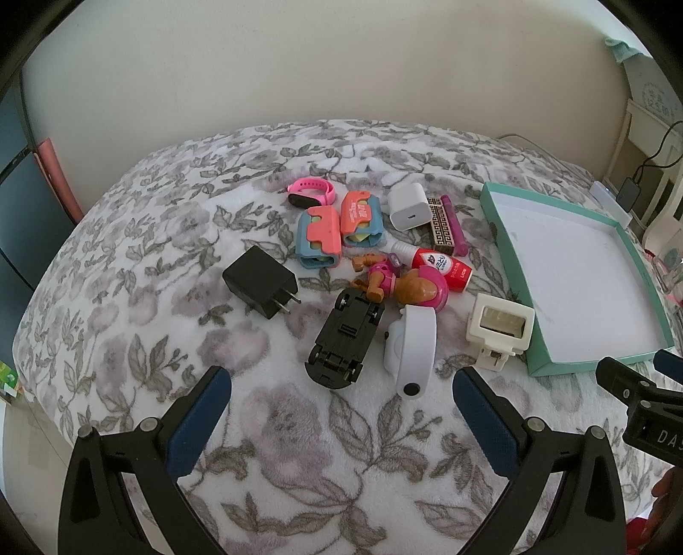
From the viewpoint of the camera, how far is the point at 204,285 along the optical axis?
237mm

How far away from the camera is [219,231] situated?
285mm

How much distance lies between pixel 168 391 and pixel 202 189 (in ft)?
1.052

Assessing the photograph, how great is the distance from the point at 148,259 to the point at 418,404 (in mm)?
342

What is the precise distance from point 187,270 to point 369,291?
202 mm

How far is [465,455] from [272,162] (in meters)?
0.454

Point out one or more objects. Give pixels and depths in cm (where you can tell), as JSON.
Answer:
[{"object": "white adapter", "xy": [408, 206], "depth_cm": 24.3}, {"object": "pink watch", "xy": [312, 191]}, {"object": "black charger", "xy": [261, 282], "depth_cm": 20.4}, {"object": "red bottle", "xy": [444, 264], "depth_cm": 21.1}, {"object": "cream hair clip", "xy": [500, 330], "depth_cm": 17.5}, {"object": "overturned black toy car", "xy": [344, 340], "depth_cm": 17.3}]

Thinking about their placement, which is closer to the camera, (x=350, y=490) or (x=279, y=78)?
(x=350, y=490)

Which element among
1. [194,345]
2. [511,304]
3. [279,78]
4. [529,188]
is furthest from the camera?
[279,78]

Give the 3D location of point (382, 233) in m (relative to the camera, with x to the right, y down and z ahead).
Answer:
(0.044, -0.062, 0.264)

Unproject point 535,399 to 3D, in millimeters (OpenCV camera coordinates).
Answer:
(154, 84, 152)

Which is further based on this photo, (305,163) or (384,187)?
(305,163)

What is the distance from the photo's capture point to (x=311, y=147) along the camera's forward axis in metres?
0.403

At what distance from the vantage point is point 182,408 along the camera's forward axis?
0.231 ft

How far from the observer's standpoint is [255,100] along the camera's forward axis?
484mm

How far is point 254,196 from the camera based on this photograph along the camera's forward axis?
318 millimetres

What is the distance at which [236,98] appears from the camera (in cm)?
48.0

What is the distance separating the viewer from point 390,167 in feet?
1.105
